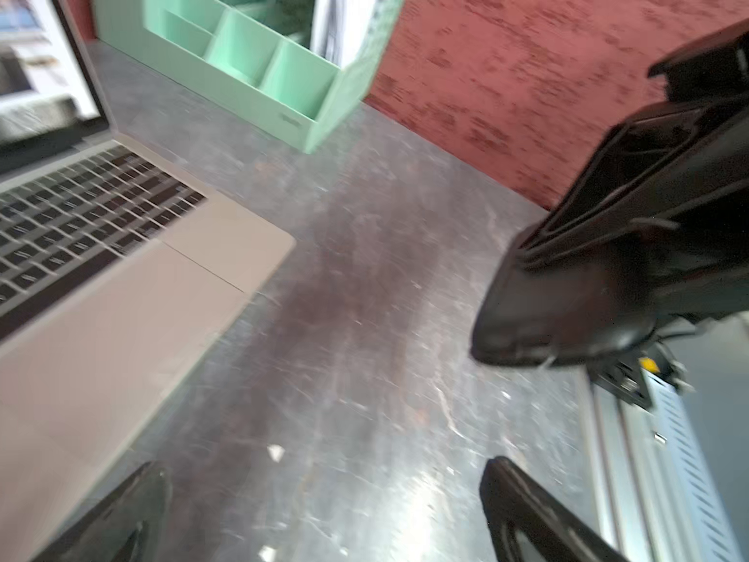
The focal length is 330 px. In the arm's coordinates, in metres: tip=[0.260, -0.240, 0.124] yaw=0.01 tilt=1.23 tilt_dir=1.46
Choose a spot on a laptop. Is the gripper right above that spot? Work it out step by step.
Laptop: at (61, 268)
Going straight down, the gripper lands at: (256, 536)
Offset right in the image ≈ -0.156 m
Offset up in the image ≈ 0.137 m
Image right, in the arm's axes = (cos(yaw), sin(yaw)) = (cos(0.01), sin(0.01)) = (1.000, 0.010)
Image up, in the arm's axes = (-sin(yaw), cos(yaw)) = (-0.010, 1.000)
Move = offset right · image right + offset up · image up = -0.156 · (1.000, 0.010) + 0.137 · (-0.010, 1.000) = (-0.157, 0.135) m
Target = tip + move = (0.260, -0.240) + (-0.157, 0.135) = (0.103, -0.105) m
Distance to move = √((-0.157)² + 0.135²) = 0.207 m
Lined up (within 0.02 m)? 0.207 ≥ 0.02, so no
